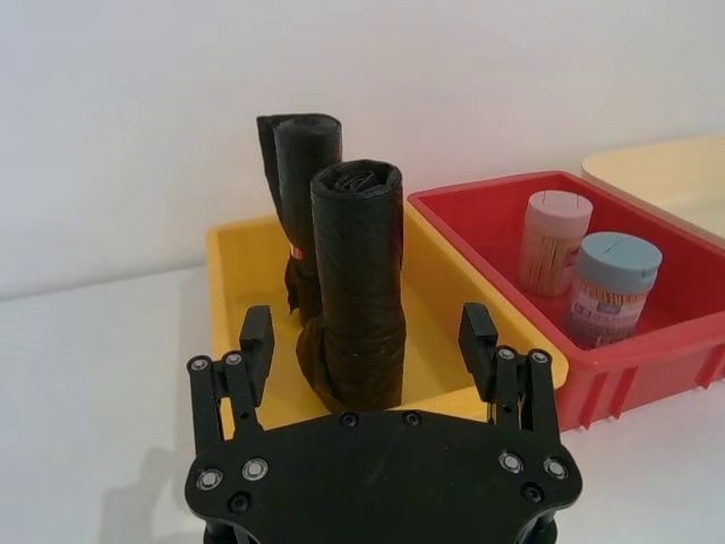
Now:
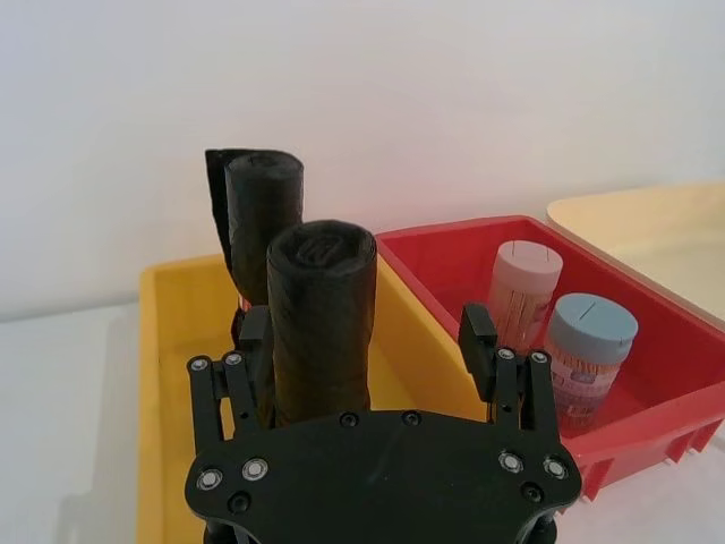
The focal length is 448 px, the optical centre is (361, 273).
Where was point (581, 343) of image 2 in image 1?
[605, 275]
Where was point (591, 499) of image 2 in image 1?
[616, 415]
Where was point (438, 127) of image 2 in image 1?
[470, 87]
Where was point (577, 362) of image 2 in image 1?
[602, 293]
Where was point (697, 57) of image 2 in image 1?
out of view
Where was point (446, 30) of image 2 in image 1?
out of view
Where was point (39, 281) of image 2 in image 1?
[122, 248]
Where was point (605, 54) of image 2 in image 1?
out of view
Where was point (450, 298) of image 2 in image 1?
[487, 252]
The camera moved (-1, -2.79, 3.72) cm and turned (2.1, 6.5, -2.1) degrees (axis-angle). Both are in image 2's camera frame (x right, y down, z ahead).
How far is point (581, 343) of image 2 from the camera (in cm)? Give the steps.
Same point in image 1: (605, 275)
Lens distortion: small
Corrected for the turn = (605, 275) rotated by (-2.1, -6.5, 2.1) degrees = (542, 298)
Disparity in y = 298 - 343 = -45 px
Pixels from centre = 298 - 273 = 25 px
Depth = (focal length * move down - pixels from centre * move ahead) / disparity = (448 * (-2.79) - 25 * 3.72) / (-45) = (-1249.92 - 93) / (-45) = -1342.92 / (-45) = 29.8 cm
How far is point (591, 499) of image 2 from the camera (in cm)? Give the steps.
Same point in image 1: (616, 415)
Lens distortion: small
Corrected for the turn = (616, 415) rotated by (-2.1, -6.5, 2.1) degrees = (550, 433)
Disparity in y = 433 - 499 = -66 px
Pixels from centre = 433 - 273 = 160 px
Depth = (focal length * move down - pixels from centre * move ahead) / disparity = (448 * (-2.79) - 160 * 3.72) / (-66) = (-1249.92 - 595.2) / (-66) = -1845.12 / (-66) = 28.0 cm
